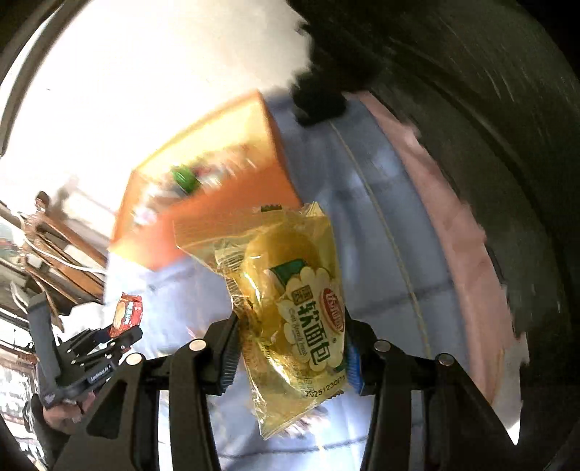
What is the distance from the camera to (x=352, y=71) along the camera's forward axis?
30.7 centimetres

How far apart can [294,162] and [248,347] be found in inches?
13.09

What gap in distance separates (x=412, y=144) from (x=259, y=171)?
9.98 inches

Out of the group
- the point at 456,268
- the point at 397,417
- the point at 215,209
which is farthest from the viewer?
the point at 215,209

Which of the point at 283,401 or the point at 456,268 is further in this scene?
the point at 456,268

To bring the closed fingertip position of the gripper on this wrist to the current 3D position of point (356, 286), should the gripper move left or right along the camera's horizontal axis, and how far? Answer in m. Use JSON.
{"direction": "right", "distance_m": 0.079}

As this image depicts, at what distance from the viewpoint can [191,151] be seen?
422mm

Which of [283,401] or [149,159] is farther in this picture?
[149,159]

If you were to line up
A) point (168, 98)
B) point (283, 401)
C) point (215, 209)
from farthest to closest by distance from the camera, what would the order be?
point (168, 98) → point (215, 209) → point (283, 401)

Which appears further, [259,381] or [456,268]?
[456,268]

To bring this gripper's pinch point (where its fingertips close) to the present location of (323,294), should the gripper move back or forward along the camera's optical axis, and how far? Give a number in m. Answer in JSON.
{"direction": "back", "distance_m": 0.039}

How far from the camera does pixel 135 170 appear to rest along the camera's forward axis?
392 mm

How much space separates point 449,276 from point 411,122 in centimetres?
22.3

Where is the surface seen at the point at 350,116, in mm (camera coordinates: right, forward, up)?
(117, 373, 253)

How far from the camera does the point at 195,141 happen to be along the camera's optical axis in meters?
0.40

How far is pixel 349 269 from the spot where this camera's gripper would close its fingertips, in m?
0.16

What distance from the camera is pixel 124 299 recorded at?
225 millimetres

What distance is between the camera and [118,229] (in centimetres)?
31.8

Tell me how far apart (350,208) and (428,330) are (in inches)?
7.58

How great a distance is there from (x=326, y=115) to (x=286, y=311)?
1.361ft

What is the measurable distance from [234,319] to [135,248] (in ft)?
1.09

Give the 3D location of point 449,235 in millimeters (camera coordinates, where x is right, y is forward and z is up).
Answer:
(210, 242, 13)

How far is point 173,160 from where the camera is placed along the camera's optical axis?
1.399ft

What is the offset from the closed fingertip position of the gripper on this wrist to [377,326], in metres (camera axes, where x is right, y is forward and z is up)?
(0.101, 0.106, -0.058)

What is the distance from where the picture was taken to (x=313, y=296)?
0.09 m

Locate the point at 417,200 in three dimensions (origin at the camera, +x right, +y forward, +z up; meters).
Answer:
(0.179, 0.275, 0.064)

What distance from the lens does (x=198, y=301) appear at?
12.55 inches
